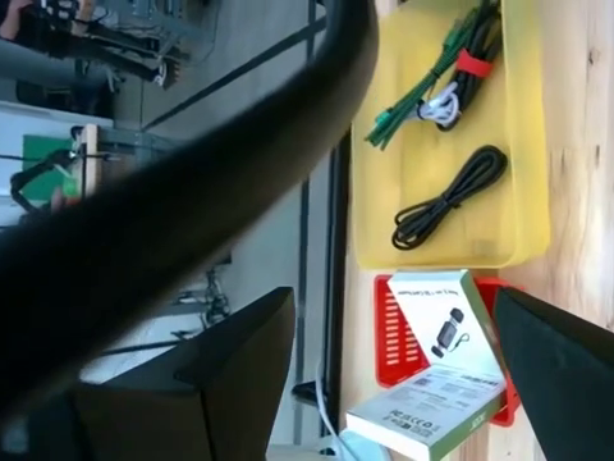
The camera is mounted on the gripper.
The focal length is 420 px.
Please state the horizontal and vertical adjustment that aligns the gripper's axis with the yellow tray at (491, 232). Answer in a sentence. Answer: Move the gripper 4.5 inches to the right and 3.0 inches down.
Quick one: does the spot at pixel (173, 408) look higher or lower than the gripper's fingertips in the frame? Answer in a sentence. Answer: The spot at pixel (173, 408) is lower in the frame.
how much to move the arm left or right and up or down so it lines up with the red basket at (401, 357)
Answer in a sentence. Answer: In the plane at right angles to the fingers, the tool must move to align with the red basket by 1.2 inches to the right and 8.2 inches down.
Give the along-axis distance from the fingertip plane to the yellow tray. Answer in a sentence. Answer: The approach depth from the fingertips to the yellow tray is about 10.7 inches.
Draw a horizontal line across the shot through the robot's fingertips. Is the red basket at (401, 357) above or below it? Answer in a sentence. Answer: The red basket at (401, 357) appears below the robot's fingertips in the shot.
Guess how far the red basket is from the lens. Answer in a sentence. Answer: Looking through the camera, the red basket is about 16.8 inches away.
